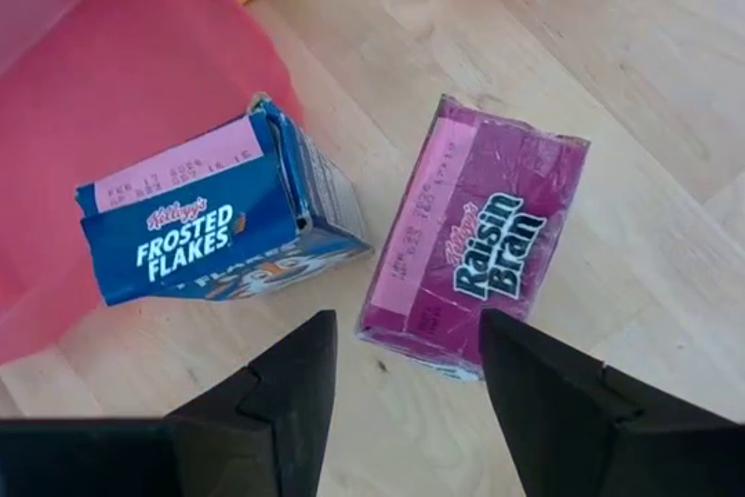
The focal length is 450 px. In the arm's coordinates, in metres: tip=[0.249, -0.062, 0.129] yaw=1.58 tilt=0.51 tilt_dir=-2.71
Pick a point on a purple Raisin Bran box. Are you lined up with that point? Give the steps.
Purple Raisin Bran box: pixel (479, 235)
Where the gripper would land: (411, 324)
Offset right in the picture ≈ 0.018 m
Offset up in the picture ≈ 0.024 m
Picture right, in the arm's axes = (cos(yaw), sin(yaw)) = (cos(1.58), sin(1.58)) = (-0.009, 1.000)
Picture up, in the arm's axes = (-sin(yaw), cos(yaw)) = (-1.000, -0.009)
Move = offset right · picture right + offset up · picture up = 0.018 · (-0.009, 1.000) + 0.024 · (-1.000, -0.009) = (-0.024, 0.018) m
Goal = tip + move = (0.249, -0.062) + (-0.024, 0.018) = (0.225, -0.044) m
Distance to move = √((-0.024)² + 0.018²) = 0.030 m
Lined up (within 0.02 m)? 0.030 ≥ 0.02, so no
